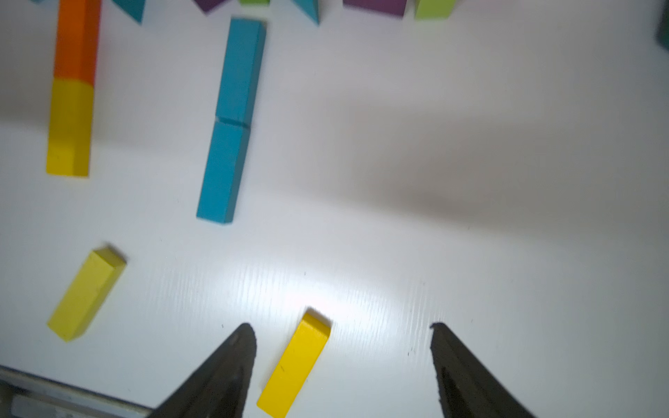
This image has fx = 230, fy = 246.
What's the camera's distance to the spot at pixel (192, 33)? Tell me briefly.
It's roughly 0.243m from the lens.

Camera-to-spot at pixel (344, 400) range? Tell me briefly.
It's about 0.230m away.

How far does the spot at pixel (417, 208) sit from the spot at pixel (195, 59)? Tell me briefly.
approx 0.267m

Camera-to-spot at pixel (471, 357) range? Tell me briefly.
The spot at pixel (471, 357) sits about 0.075m away.

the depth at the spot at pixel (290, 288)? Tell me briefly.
I'd estimate 0.234m.

